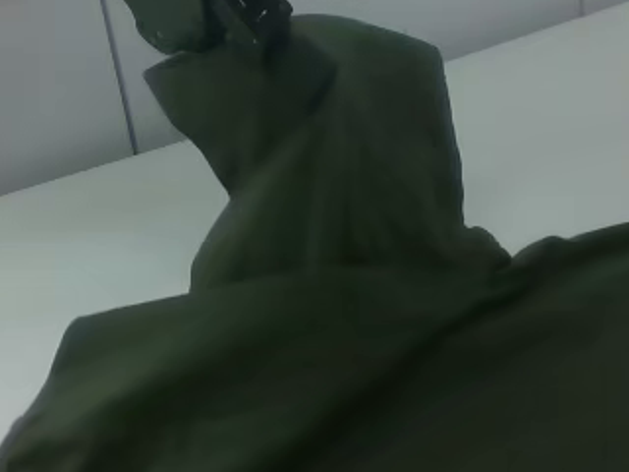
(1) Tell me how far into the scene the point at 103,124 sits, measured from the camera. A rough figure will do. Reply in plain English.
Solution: By my estimate, the point at 103,124 is 32in from the camera.
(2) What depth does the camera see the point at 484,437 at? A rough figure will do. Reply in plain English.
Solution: The depth at the point at 484,437 is 17in.
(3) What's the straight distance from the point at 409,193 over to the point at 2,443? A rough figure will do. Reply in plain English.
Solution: The straight-line distance between the point at 409,193 and the point at 2,443 is 8in.
